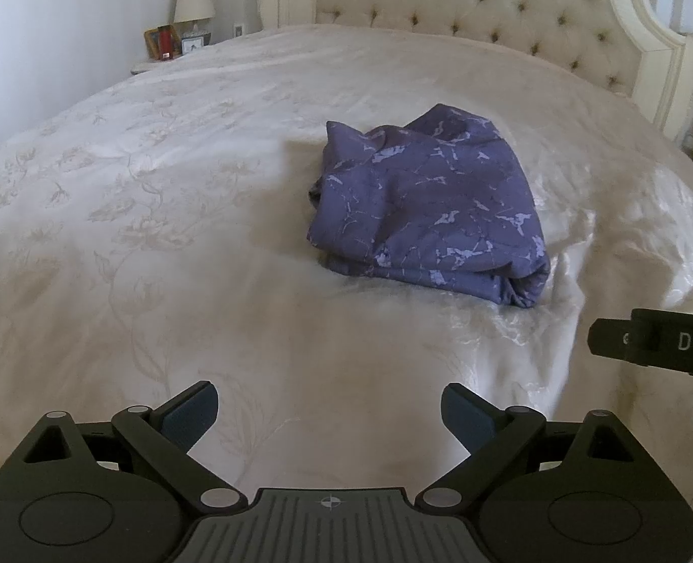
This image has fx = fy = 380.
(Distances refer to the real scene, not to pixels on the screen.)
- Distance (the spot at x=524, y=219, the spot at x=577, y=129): 0.549m
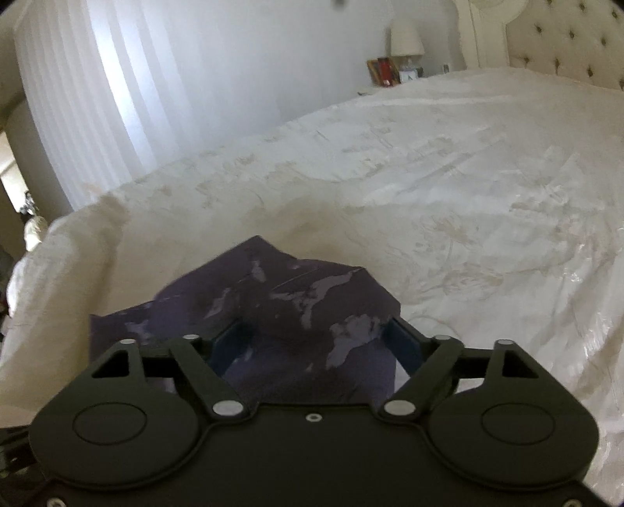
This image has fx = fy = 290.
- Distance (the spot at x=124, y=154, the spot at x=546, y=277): 1.510m
